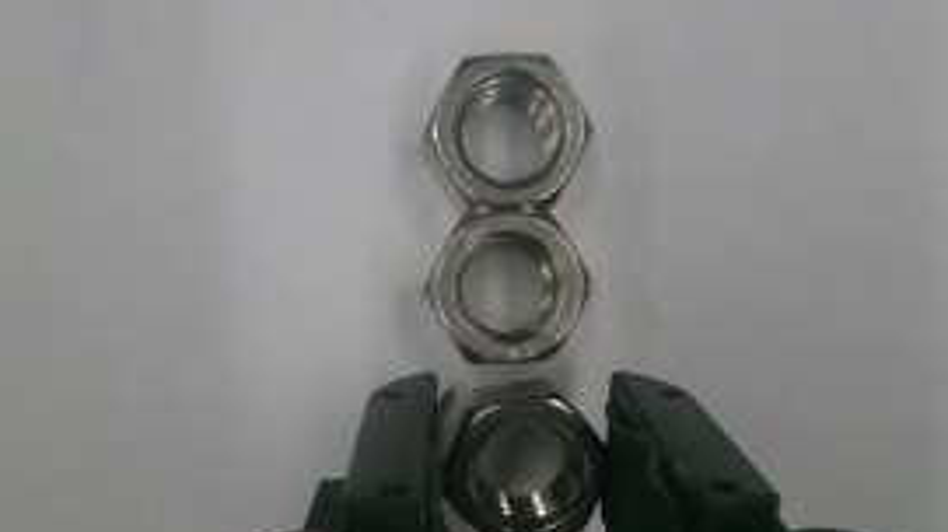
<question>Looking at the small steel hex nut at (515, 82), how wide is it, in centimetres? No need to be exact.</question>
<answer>My estimate is 2 centimeters.</answer>
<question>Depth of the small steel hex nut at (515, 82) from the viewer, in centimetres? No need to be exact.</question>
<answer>Somewhere near 11 centimeters.</answer>
